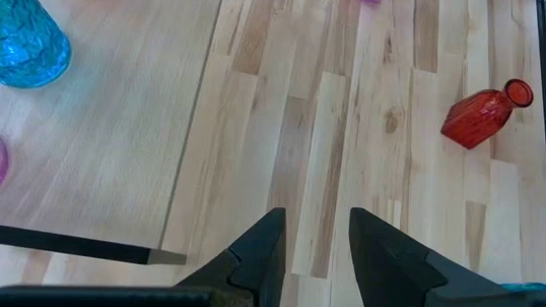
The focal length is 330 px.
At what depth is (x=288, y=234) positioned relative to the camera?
1.314 feet

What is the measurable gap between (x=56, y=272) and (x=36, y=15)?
10.57 inches

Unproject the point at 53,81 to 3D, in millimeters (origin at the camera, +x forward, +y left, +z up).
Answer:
(277, 177, 58)

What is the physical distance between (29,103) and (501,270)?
0.552 m

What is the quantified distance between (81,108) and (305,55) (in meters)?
0.308

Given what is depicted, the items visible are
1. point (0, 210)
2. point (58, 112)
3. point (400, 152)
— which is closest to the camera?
point (0, 210)

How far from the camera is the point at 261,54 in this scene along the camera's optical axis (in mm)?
473

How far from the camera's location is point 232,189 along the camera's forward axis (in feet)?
1.348

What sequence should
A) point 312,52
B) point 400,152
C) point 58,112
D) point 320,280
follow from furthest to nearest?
point 312,52 → point 400,152 → point 320,280 → point 58,112

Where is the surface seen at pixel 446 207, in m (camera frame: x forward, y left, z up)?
(0.431, -0.236, -0.074)

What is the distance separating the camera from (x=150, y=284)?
370 millimetres

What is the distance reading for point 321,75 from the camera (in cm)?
47.2

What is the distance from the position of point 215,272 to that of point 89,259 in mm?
375

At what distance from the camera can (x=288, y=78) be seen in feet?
1.527

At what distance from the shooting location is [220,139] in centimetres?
42.9

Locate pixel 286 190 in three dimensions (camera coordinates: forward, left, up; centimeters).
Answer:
(41.7, -1.8, -4.7)

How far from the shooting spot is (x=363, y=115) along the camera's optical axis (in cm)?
46.0

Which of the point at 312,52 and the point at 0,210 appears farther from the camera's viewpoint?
the point at 312,52

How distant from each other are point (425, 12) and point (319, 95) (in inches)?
9.67

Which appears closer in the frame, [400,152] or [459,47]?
[400,152]

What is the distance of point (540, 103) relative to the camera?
498 mm

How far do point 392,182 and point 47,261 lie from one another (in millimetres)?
421

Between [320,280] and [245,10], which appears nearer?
[320,280]
